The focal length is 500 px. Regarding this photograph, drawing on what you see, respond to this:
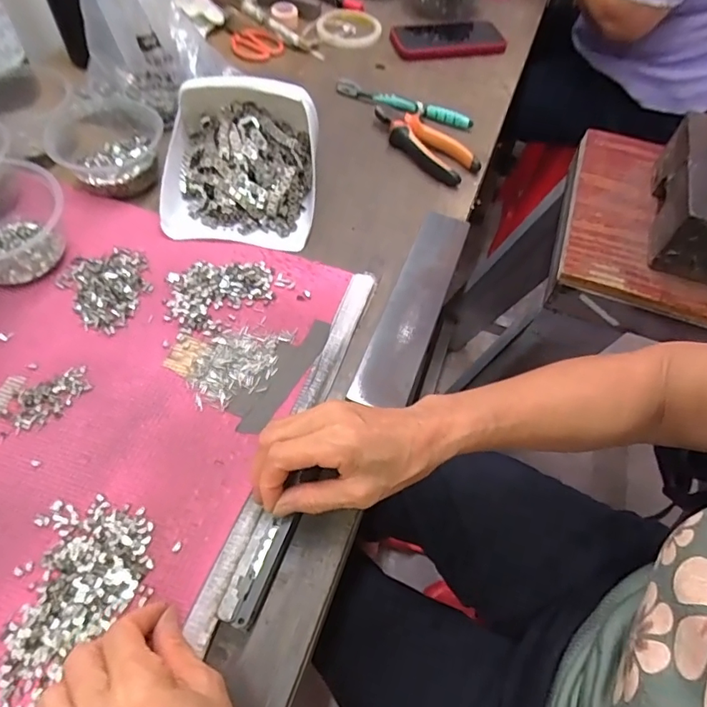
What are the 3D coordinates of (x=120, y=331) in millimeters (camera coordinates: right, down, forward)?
(-203, -19, 435)

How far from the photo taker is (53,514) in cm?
34.9

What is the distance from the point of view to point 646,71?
0.97 meters

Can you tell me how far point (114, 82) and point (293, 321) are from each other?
1.262 ft

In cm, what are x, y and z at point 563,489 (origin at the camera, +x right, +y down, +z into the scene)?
(22.5, 14.6, 53.7)

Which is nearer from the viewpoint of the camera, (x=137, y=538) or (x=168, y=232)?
(x=137, y=538)

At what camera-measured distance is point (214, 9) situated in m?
0.72

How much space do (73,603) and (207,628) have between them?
0.283ft

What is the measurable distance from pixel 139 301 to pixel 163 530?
8.18 inches

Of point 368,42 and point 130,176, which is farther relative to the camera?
point 368,42

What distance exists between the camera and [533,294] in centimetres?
103.5

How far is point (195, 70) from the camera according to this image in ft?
2.01

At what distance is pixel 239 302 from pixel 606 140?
0.59 meters

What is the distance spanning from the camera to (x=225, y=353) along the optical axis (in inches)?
16.81

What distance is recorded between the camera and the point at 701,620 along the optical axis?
0.841ft

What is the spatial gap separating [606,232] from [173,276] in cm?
49.8

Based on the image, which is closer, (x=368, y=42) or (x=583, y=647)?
(x=583, y=647)

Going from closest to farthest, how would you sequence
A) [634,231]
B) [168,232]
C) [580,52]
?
[168,232], [634,231], [580,52]

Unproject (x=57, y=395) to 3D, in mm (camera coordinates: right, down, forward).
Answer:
(-235, 33, 397)

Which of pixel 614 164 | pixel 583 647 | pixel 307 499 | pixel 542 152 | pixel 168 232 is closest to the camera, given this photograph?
pixel 307 499

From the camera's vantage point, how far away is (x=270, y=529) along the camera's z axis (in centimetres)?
33.3

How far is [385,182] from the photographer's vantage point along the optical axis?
22.62 inches

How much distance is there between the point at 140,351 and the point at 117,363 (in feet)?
0.07
